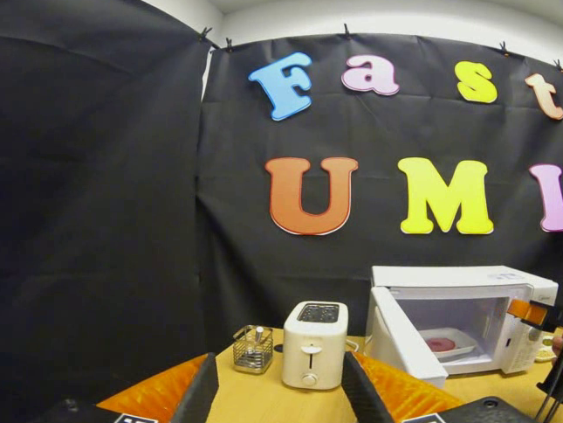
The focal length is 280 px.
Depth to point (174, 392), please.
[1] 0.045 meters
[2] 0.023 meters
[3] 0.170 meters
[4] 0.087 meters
4
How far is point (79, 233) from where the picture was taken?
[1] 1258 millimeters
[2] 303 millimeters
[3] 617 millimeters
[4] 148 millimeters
3
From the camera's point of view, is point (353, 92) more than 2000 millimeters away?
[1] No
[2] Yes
1
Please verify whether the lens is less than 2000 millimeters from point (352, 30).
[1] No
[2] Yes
2
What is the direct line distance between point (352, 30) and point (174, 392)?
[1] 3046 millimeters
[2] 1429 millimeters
2
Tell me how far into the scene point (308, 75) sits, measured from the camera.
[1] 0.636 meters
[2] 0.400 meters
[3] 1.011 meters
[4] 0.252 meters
3
